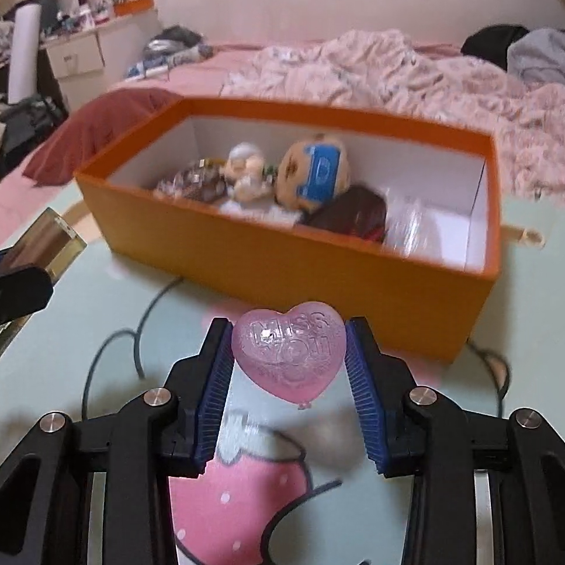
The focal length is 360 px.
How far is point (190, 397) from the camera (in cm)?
7.9
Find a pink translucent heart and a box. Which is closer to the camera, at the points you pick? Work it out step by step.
Pink translucent heart: at (290, 353), depth ≈ 10.8 cm
Box: at (420, 306), depth ≈ 13.7 cm
Compare the depths: 10.8 < 13.7
Closer: pink translucent heart
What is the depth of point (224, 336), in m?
0.108
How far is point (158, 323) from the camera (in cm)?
19.5
